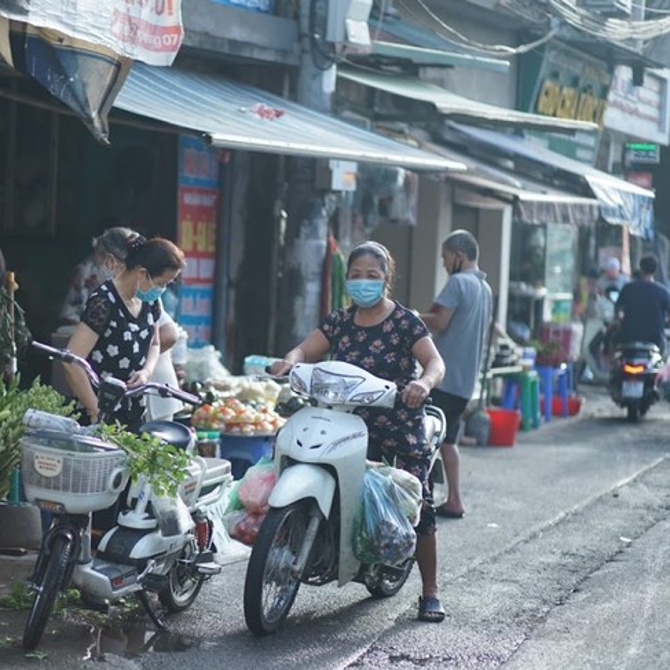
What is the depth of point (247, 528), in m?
7.908
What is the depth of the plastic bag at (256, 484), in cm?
785.9
